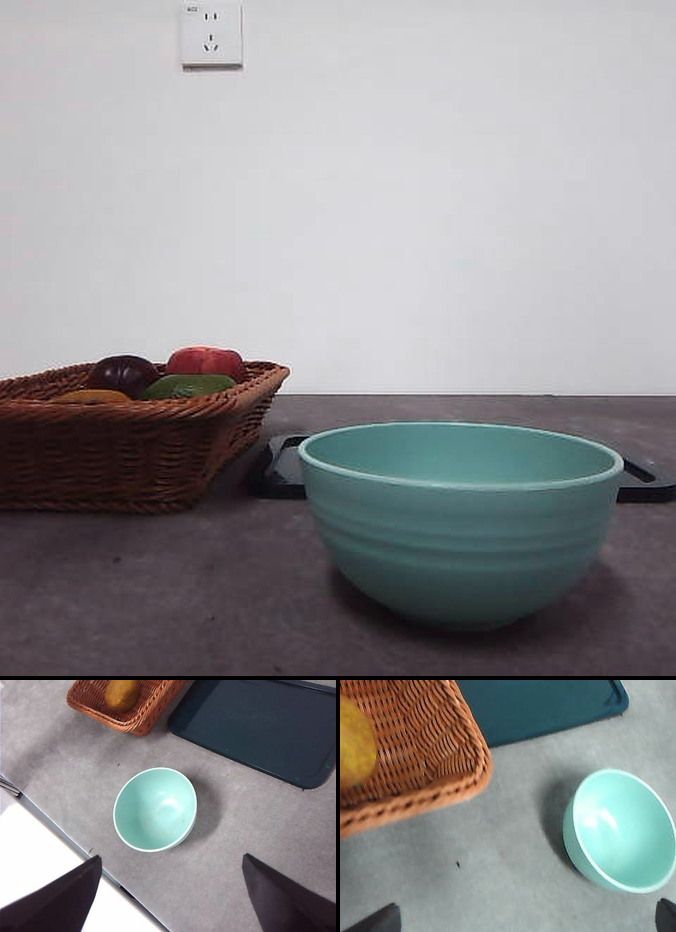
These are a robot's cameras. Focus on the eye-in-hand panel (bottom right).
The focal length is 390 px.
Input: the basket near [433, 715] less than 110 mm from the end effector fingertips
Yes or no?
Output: no
